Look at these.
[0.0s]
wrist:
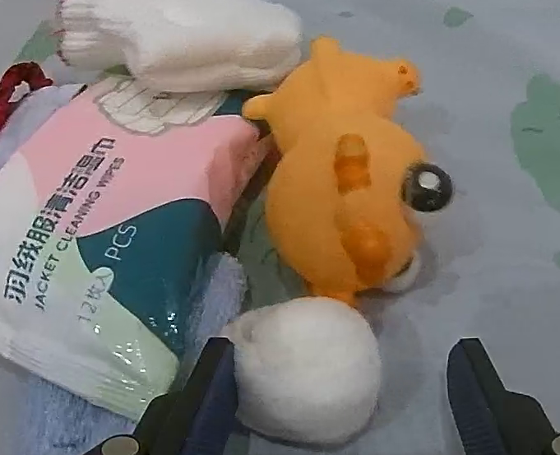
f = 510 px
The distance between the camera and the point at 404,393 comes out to 12.8 cm.
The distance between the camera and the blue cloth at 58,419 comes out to 11.0 cm.
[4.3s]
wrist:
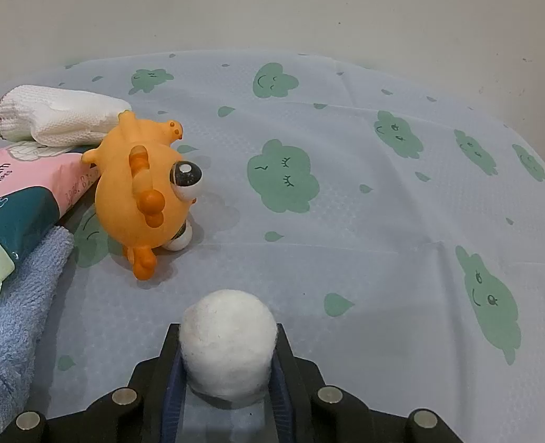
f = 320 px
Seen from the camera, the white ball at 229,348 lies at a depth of 8.8 cm.
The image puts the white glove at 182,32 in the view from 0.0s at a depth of 15.2 cm.
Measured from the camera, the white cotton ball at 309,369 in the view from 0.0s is 10.7 cm away.
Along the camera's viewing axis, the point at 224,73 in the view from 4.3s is 30.2 cm out.
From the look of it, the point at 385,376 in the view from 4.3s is 11.2 cm from the camera.
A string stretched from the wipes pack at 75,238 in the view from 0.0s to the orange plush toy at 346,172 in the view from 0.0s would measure 6.8 cm.
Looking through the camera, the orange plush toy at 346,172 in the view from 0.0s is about 11.5 cm away.
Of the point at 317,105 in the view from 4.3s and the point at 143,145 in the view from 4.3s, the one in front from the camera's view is the point at 143,145 in the view from 4.3s.
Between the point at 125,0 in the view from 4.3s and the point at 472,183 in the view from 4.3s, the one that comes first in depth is the point at 472,183 in the view from 4.3s.
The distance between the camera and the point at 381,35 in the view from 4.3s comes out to 31.7 cm.
